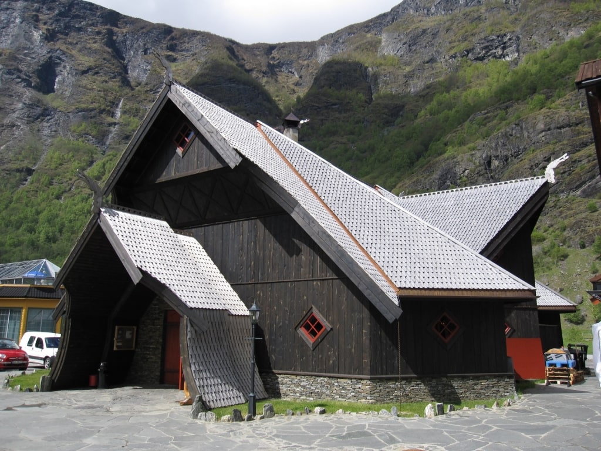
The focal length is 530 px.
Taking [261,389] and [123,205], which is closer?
[261,389]

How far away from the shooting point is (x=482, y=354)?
44.3ft

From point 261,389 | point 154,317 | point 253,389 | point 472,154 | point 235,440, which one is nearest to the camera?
point 235,440

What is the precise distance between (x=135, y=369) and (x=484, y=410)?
33.4ft

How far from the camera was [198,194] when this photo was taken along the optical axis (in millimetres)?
16141

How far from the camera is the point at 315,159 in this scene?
18266mm

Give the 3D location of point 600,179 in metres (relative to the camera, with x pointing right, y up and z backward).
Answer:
(32.79, 4.98, -58.00)

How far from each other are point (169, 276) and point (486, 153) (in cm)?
6955

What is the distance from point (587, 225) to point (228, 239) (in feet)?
165

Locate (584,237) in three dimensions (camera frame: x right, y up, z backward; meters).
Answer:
(28.66, -1.22, -53.53)

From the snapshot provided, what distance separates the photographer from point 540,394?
49.1 feet

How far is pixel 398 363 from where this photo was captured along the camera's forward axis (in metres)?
12.6

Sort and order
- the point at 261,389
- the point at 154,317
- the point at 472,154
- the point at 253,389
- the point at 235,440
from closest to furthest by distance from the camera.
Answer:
1. the point at 235,440
2. the point at 253,389
3. the point at 261,389
4. the point at 154,317
5. the point at 472,154

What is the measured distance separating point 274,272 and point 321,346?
2.41 metres

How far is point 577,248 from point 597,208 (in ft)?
21.4

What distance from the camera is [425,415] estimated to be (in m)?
11.3

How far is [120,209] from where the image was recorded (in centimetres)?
1411

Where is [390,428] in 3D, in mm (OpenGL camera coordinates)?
(1695, -3852, -10039)

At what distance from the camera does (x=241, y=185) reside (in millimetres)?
15211

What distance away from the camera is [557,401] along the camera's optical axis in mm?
13727

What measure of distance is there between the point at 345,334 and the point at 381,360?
3.35 ft

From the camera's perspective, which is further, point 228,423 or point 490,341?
point 490,341

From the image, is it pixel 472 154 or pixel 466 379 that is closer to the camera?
pixel 466 379
